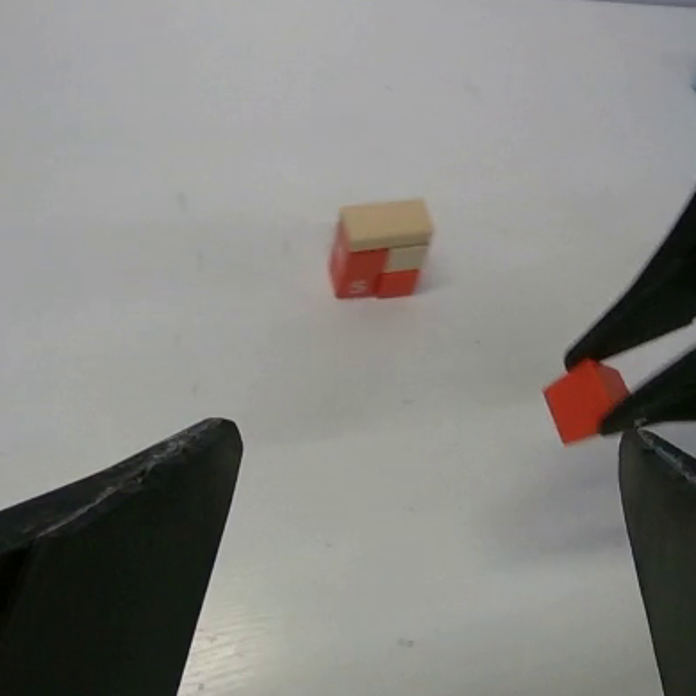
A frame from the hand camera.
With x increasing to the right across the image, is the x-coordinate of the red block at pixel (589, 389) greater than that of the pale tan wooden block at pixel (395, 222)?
yes
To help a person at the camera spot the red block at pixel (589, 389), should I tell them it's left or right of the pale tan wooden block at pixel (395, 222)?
right
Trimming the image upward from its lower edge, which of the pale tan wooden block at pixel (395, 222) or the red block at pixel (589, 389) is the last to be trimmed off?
the pale tan wooden block
